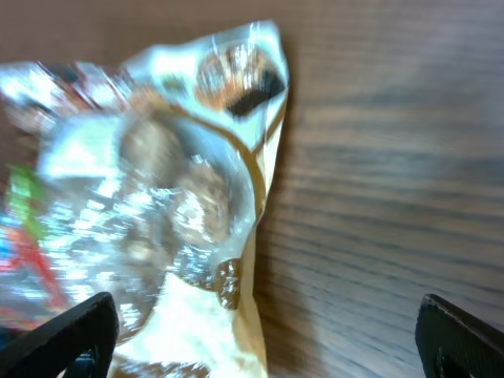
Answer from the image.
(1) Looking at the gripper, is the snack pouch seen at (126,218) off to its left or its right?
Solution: left
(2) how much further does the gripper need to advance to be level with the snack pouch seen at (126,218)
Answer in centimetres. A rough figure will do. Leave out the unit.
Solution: 7
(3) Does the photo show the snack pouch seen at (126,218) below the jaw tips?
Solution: no
